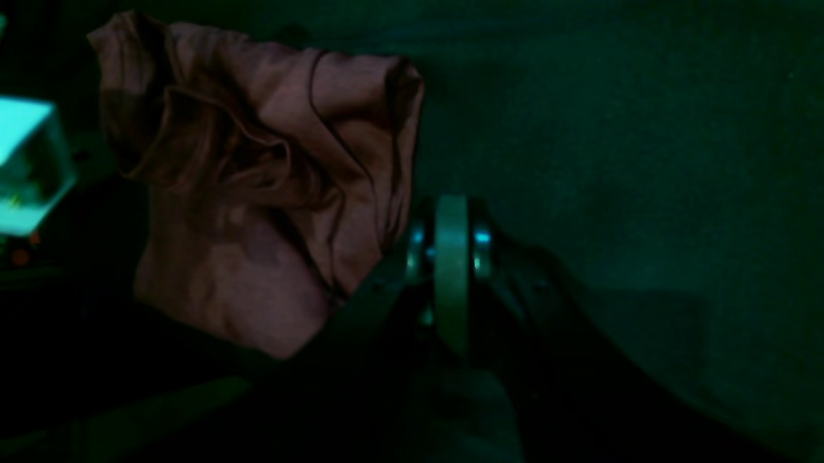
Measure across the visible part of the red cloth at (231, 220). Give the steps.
Actual size ~ 18.3 cm
Endpoints: (213, 333), (262, 42)
Apparent size = sqrt((262 - 213)**2 + (333 - 42)**2) = 295 px
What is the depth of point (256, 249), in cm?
24.2
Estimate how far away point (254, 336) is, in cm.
24.1
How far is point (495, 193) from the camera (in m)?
0.198
